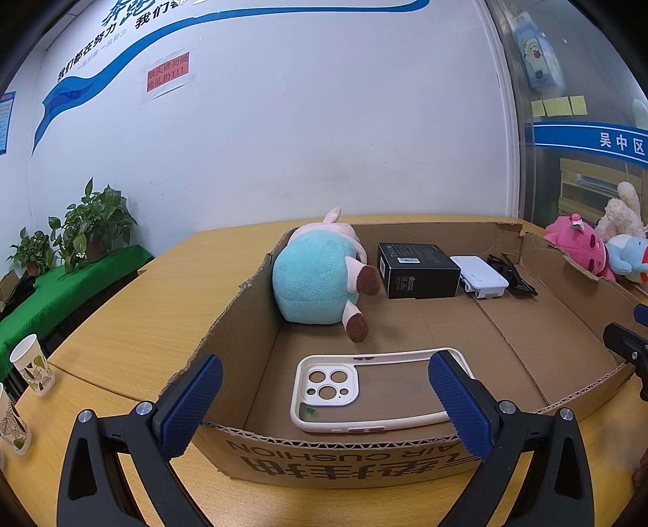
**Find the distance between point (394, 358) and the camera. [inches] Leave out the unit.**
8.6

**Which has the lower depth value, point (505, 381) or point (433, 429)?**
point (433, 429)

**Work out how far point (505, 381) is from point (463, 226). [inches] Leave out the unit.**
11.6

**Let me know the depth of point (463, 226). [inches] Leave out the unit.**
15.1

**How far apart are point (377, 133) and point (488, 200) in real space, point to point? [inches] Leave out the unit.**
21.0

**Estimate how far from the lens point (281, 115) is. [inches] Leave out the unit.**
28.7

